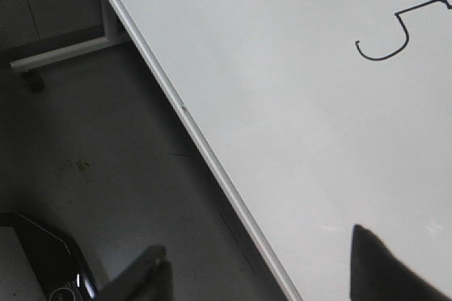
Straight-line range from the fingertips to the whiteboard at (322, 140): 0.31 meters.
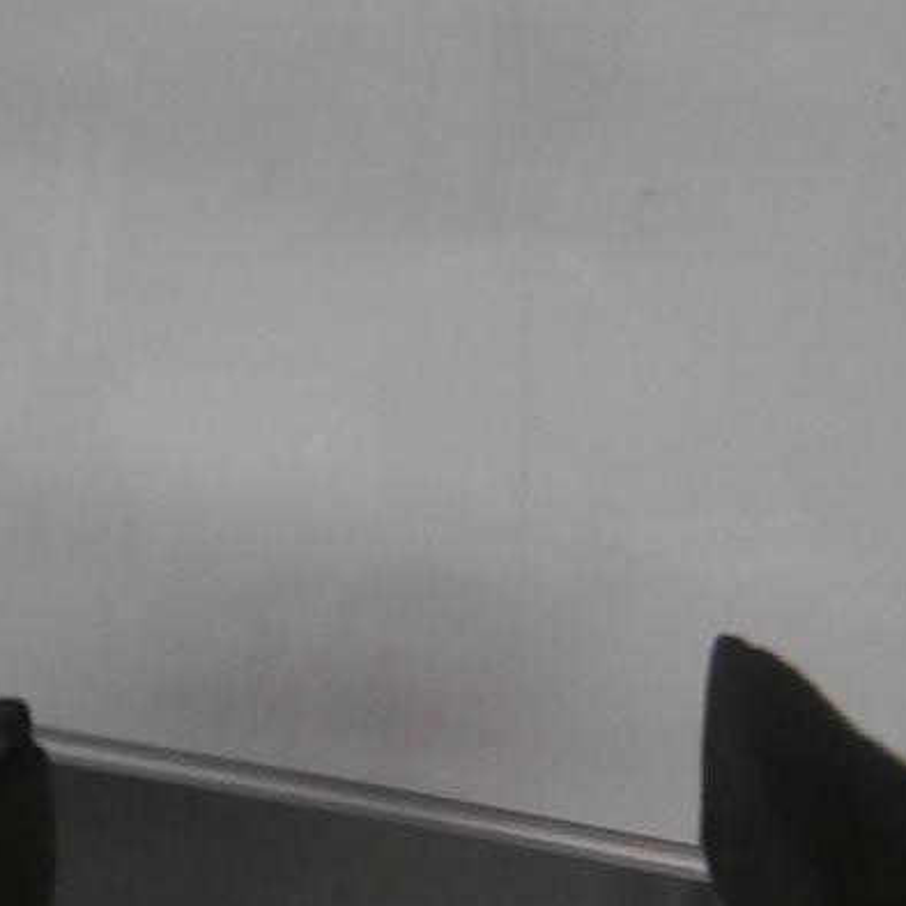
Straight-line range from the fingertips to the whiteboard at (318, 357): 0.21 meters.
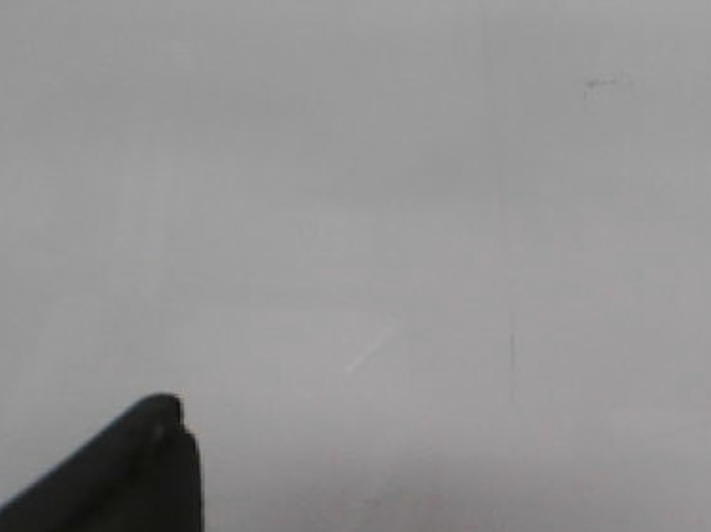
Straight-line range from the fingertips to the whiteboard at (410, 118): 0.18 meters.
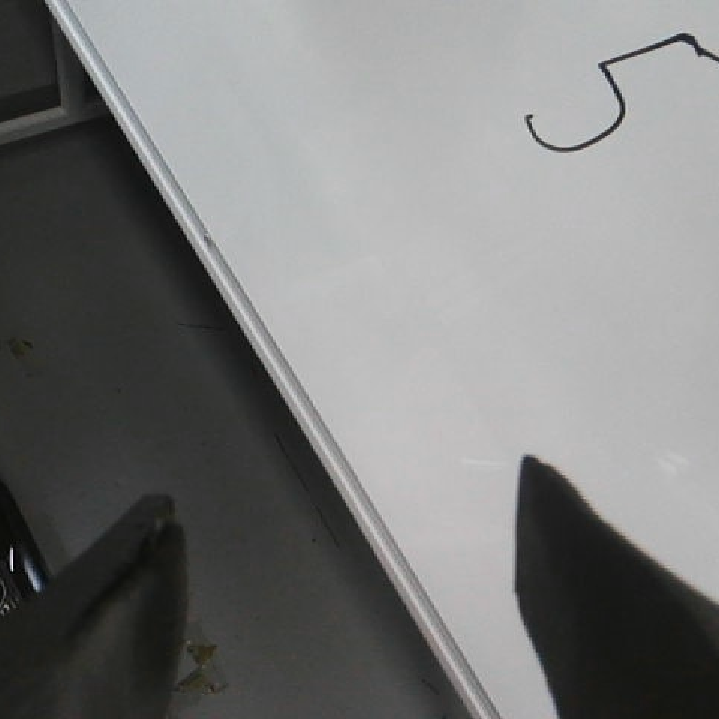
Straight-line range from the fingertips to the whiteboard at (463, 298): 0.31 meters.
